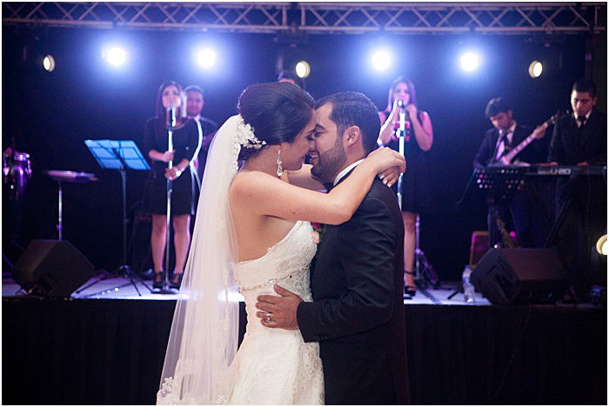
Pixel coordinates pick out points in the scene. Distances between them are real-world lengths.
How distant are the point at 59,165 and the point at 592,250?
691 cm

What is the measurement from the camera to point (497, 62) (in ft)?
27.3

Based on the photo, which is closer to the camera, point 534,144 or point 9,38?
point 534,144

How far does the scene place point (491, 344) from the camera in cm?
477

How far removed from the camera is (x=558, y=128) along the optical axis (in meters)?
5.93

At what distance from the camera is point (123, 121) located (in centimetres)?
861

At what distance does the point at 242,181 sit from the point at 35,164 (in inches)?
275

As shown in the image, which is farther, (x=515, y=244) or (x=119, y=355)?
(x=515, y=244)

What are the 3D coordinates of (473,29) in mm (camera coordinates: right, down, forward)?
(2101, -2166, 7484)

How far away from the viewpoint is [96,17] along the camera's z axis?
24.2 ft

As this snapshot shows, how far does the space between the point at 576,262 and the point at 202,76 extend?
544 centimetres

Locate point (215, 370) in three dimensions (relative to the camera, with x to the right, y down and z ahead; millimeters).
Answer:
(-418, 785, 2826)

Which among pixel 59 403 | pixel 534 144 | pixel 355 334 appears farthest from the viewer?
pixel 534 144

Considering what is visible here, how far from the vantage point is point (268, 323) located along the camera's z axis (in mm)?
2539

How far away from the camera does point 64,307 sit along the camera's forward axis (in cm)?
501

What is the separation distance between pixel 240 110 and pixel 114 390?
312 cm

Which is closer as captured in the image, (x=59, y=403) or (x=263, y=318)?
(x=263, y=318)

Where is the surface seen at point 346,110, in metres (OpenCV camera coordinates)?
(0.18, -0.40, 2.56)

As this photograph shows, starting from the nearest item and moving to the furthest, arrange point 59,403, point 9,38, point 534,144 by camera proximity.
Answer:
point 59,403, point 534,144, point 9,38

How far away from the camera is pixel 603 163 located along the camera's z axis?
543 cm

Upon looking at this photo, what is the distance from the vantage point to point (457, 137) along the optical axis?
844 centimetres

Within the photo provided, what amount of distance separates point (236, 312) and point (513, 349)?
2.70m

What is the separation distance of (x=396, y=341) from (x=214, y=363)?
0.92 meters
